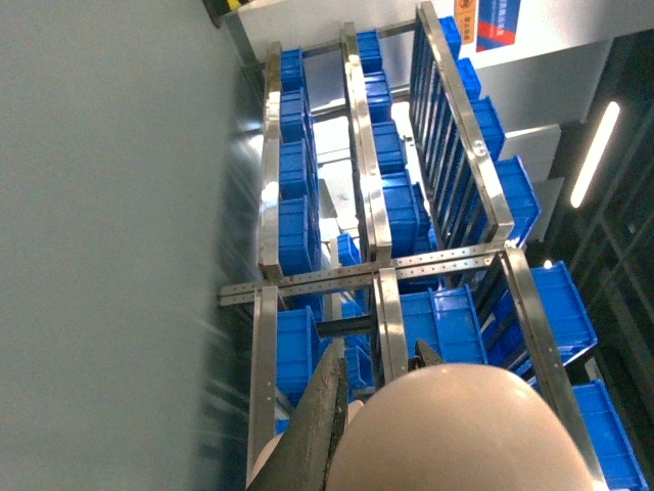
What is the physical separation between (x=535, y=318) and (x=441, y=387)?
66.84 inches

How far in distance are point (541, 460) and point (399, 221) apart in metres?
1.943

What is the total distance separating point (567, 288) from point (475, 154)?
0.788 metres

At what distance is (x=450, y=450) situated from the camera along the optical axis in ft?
0.208

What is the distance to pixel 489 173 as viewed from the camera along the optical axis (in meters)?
1.956

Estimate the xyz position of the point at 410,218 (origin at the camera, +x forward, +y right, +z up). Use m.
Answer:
(1.968, 0.347, 0.172)

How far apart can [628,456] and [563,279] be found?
2.122 ft

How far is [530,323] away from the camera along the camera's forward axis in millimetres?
1574

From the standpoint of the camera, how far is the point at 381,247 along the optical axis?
1.899 meters

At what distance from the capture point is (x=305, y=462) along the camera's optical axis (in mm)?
65

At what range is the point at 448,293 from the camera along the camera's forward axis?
69.73 inches

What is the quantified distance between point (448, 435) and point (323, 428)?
2.2 cm

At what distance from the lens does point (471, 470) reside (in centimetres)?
6.2

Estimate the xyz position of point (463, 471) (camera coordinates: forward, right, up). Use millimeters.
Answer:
(62, 19, -33)

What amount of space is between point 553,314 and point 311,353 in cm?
99.6

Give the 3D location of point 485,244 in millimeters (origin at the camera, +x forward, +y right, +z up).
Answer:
(1906, 689, 43)

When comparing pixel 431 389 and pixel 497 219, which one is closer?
pixel 431 389

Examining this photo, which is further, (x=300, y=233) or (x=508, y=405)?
(x=300, y=233)

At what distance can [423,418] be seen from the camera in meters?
0.068

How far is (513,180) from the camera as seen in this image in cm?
196.3
